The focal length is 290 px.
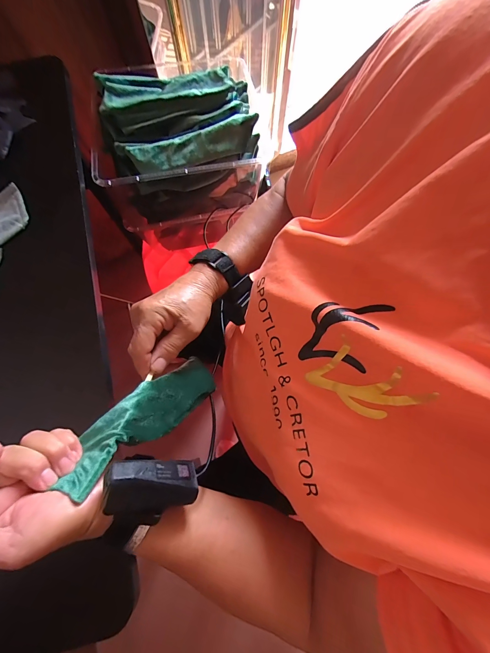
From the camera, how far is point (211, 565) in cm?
23.3

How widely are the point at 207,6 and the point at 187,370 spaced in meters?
0.743

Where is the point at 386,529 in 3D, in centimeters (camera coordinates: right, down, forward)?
(7.7, 11.1, 15.7)

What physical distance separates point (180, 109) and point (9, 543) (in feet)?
1.931

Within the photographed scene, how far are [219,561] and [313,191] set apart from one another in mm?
326

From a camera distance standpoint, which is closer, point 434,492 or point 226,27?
point 434,492

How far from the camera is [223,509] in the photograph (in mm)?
263

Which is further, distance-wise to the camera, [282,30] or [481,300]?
[282,30]

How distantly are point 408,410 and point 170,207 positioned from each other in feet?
1.776

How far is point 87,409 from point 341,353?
2.001ft

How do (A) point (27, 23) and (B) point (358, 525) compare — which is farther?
(A) point (27, 23)

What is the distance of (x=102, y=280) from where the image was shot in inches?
37.64

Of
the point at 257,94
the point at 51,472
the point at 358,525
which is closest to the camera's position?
the point at 358,525

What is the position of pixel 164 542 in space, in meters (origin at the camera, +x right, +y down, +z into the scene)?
(-0.065, 0.174, 0.231)

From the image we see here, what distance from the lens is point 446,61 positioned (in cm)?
14.2

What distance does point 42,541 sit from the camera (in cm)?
19.8

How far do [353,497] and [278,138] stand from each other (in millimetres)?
1365

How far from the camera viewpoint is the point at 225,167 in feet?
1.524

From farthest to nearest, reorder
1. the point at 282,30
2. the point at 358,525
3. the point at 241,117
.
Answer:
the point at 282,30, the point at 241,117, the point at 358,525

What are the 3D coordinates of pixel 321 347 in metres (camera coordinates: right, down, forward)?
(0.053, 0.015, 0.198)

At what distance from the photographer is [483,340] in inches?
5.39

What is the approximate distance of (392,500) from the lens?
0.520ft

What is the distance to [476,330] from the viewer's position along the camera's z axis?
0.457 feet
